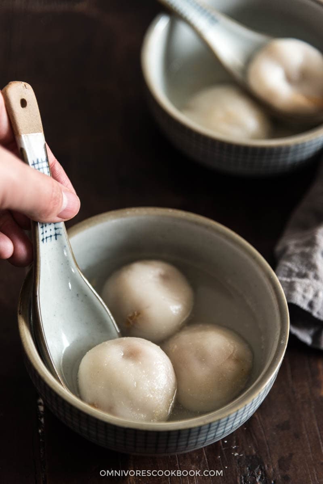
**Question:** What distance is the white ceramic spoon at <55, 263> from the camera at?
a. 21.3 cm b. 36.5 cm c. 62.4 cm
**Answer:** b.

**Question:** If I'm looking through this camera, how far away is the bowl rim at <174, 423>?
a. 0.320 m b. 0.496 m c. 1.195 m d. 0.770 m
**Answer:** a.

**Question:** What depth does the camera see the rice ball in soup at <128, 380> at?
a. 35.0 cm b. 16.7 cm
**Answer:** a.

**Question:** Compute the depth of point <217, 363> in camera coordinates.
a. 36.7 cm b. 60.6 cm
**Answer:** a.

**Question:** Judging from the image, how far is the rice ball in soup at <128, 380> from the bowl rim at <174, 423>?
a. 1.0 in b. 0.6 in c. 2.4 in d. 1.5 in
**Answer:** d.

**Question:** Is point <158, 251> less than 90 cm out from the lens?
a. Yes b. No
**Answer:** a.

